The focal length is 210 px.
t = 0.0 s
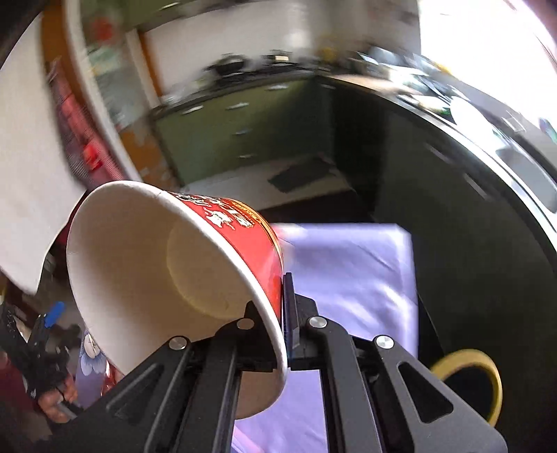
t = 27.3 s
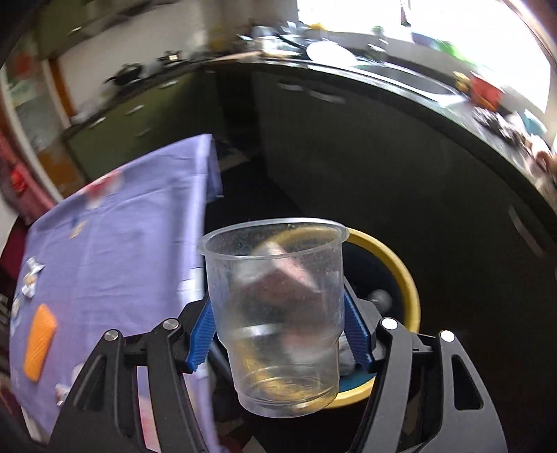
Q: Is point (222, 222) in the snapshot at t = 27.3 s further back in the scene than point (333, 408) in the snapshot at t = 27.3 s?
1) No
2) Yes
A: 2)
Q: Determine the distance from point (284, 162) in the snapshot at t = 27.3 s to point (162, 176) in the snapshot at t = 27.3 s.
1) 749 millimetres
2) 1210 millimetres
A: 1)
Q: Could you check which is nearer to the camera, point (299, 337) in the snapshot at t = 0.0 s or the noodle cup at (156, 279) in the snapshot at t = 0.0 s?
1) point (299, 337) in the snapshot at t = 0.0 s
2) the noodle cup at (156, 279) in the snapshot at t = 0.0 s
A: 1)
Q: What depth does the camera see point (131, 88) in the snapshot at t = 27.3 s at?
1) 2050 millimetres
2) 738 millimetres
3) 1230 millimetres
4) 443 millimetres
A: 3)
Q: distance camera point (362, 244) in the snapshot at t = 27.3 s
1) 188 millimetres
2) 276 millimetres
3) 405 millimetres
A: 2)
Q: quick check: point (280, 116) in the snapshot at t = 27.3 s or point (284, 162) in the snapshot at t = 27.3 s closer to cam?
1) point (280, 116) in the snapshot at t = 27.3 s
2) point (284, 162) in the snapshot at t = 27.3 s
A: 1)
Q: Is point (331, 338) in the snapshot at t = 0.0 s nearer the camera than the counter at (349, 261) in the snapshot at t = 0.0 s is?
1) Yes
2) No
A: 1)
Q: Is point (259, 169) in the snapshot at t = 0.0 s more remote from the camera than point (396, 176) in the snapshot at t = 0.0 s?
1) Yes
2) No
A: 1)
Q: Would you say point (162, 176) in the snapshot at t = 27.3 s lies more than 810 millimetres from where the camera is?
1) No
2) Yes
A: 1)
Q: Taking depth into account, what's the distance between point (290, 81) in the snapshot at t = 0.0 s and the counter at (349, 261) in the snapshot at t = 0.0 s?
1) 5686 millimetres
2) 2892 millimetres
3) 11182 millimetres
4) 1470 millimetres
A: 4)
